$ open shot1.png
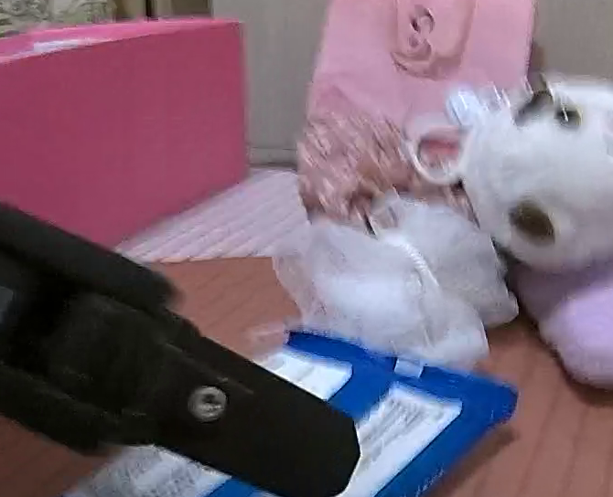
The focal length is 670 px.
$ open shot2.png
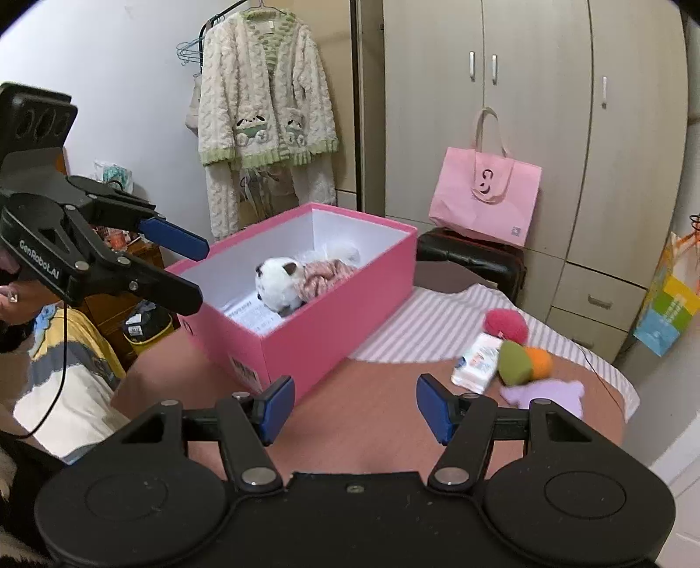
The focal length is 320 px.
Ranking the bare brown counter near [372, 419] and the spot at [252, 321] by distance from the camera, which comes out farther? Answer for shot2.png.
spot at [252, 321]
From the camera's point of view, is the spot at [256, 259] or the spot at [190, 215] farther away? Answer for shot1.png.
spot at [190, 215]
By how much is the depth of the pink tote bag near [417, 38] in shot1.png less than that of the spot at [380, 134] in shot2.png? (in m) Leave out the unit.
0.300
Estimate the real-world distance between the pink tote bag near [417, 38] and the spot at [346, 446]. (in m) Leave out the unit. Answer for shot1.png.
0.936
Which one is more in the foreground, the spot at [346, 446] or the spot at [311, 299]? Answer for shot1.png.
spot at [346, 446]
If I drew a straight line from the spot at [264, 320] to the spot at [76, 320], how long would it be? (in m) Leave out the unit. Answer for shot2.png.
0.980
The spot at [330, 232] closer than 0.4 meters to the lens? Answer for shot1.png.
yes
